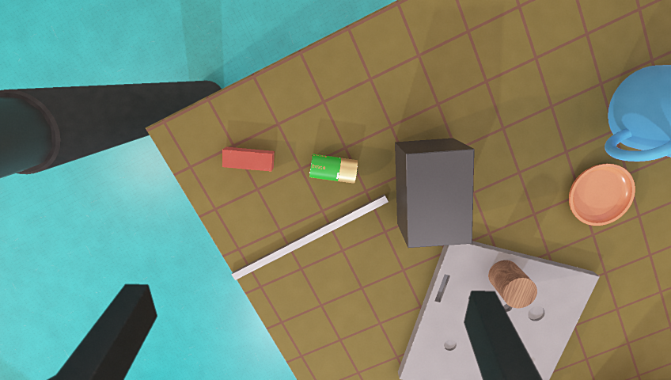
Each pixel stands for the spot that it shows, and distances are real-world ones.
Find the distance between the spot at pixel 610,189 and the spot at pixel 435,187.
~23.2cm
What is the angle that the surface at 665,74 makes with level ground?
~90 degrees
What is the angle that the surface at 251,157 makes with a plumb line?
~90 degrees
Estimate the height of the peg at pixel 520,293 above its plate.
~4.4cm
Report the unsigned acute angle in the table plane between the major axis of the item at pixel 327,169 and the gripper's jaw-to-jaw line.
~8 degrees
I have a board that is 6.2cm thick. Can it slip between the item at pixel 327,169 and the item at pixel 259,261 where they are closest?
No
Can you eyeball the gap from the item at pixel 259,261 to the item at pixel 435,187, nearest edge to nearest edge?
~1.0cm
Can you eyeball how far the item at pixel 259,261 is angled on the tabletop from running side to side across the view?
~28 degrees
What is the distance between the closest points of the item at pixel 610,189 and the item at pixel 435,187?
~13.1cm
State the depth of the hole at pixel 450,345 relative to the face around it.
~0.4cm
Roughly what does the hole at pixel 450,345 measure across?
~1.6cm
